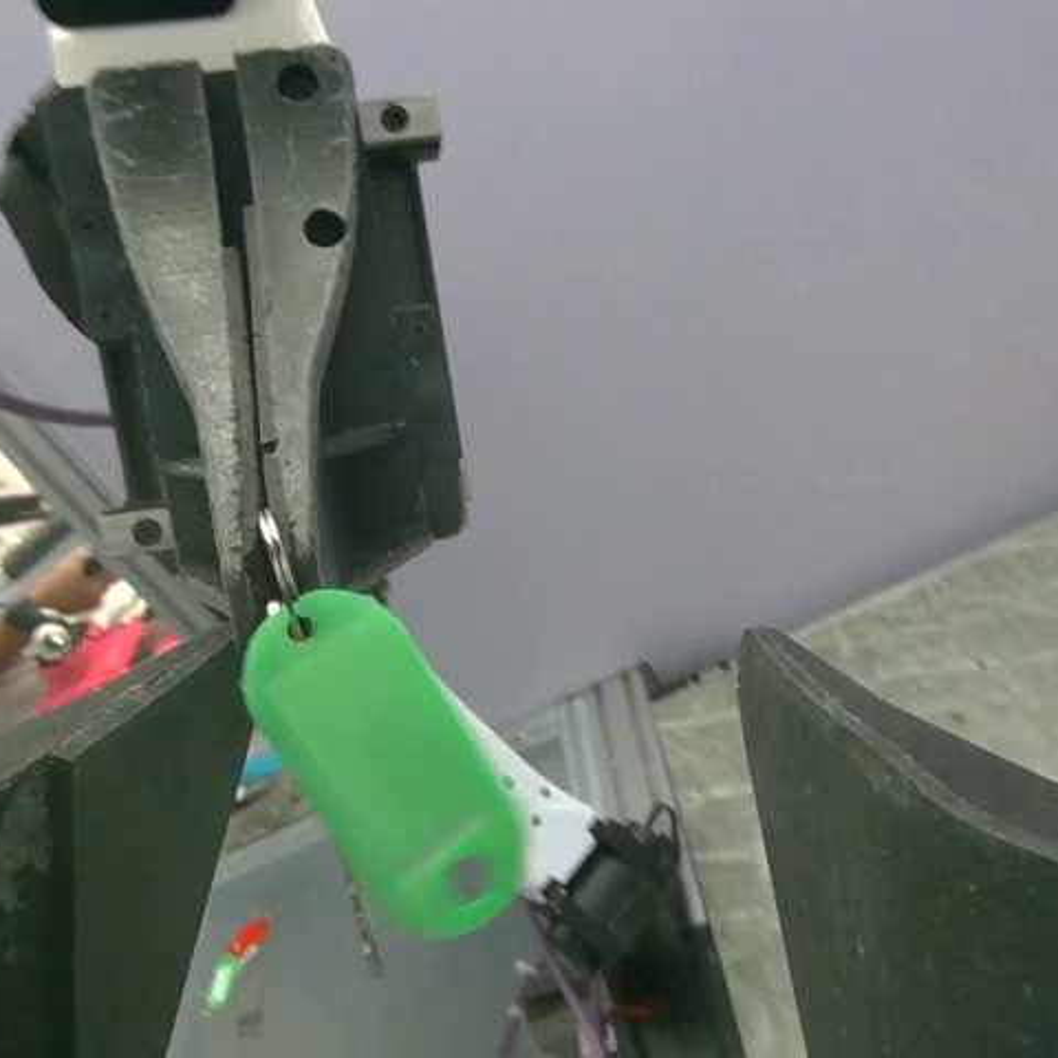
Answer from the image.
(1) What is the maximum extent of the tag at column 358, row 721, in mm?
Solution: 47 mm
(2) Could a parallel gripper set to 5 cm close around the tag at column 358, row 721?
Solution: Yes
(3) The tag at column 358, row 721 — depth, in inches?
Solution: 4.7 in
